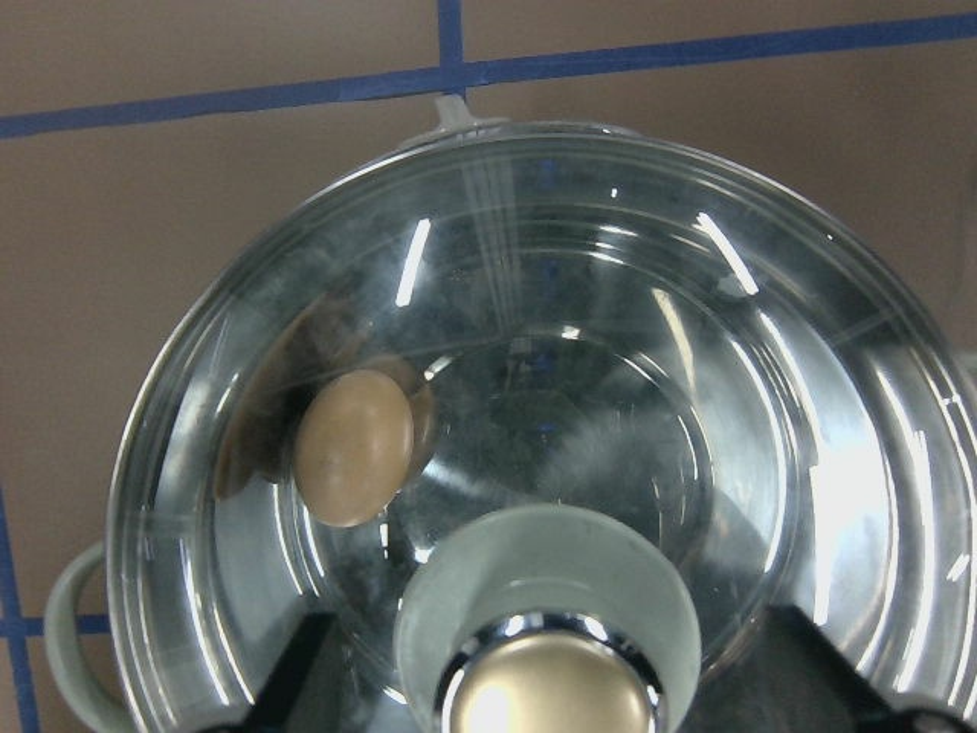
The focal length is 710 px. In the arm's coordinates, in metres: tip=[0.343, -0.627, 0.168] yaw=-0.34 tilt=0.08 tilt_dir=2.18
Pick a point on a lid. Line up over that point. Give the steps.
Lid: pixel (612, 324)
Going straight down, the gripper lands at: (545, 627)
Offset right in the picture ≈ 0.028 m
Offset up in the picture ≈ 0.069 m
Picture right, in the arm's axes = (cos(yaw), sin(yaw)) = (cos(-0.34), sin(-0.34)) = (0.943, -0.333)
Picture up, in the arm's axes = (-sin(yaw), cos(yaw)) = (0.333, 0.943)
Move = offset right × picture right + offset up × picture up = 0.028 × (0.943, -0.333) + 0.069 × (0.333, 0.943) = (0.049, 0.056) m
Goal = tip + move = (0.343, -0.627) + (0.049, 0.056) = (0.392, -0.571) m
Length of the move = √(0.049² + 0.056²) = 0.074 m
Lined up already (within 0.02 m)? 0.074 ≥ 0.02, so no
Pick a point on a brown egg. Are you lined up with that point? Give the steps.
Brown egg: pixel (354, 442)
Going straight down, the gripper lands at: (545, 627)
Offset right in the picture ≈ -0.067 m
Offset up in the picture ≈ 0.029 m
Picture right, in the arm's axes = (cos(yaw), sin(yaw)) = (cos(-0.34), sin(-0.34)) = (0.943, -0.333)
Picture up, in the arm's axes = (-sin(yaw), cos(yaw)) = (0.333, 0.943)
Move = offset right × picture right + offset up × picture up = -0.067 × (0.943, -0.333) + 0.029 × (0.333, 0.943) = (-0.054, 0.050) m
Goal = tip + move = (0.343, -0.627) + (-0.054, 0.050) = (0.289, -0.577) m
Length of the move = √((-0.054)² + 0.050²) = 0.074 m
Lined up (within 0.02 m)? 0.074 ≥ 0.02, so no
